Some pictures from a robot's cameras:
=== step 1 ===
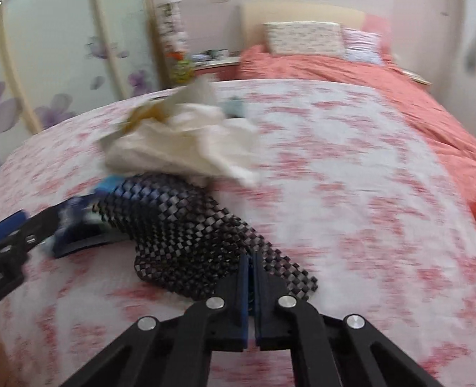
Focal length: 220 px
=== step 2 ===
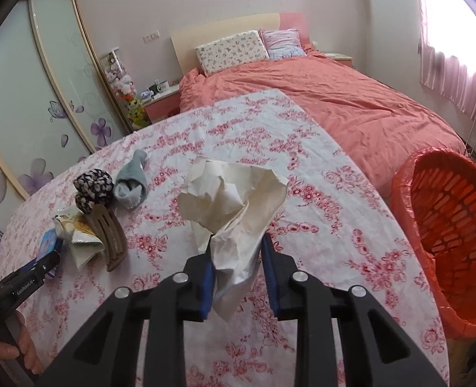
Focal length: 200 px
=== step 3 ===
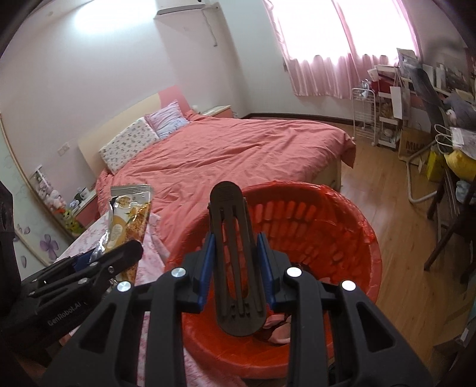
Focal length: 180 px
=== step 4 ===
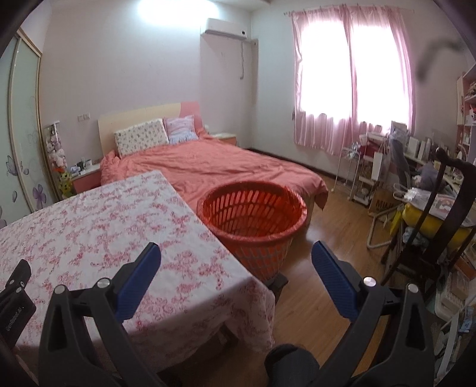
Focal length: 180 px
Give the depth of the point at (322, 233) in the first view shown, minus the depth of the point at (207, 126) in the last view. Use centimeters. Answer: -270.4 cm.
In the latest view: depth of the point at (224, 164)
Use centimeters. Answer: 151.5 cm.
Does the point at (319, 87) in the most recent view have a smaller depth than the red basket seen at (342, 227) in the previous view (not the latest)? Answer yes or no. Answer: No.
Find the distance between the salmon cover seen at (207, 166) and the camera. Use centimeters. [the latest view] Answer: 149.8 cm.
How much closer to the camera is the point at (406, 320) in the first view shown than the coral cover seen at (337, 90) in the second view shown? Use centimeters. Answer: 84.3 cm.
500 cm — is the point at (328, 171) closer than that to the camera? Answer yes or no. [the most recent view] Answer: Yes.
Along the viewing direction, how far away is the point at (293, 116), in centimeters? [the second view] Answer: 27.9 cm.
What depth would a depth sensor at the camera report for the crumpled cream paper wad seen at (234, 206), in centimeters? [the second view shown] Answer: 11.1 cm.
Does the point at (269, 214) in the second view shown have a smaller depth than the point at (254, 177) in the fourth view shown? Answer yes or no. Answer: Yes.
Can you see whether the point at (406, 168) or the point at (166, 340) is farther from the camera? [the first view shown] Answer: The point at (406, 168).
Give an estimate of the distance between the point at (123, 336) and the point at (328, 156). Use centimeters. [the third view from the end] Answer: 23.3 cm.
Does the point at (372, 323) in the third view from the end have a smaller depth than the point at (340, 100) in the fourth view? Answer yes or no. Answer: Yes.
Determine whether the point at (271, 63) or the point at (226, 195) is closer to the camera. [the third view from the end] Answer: The point at (226, 195).
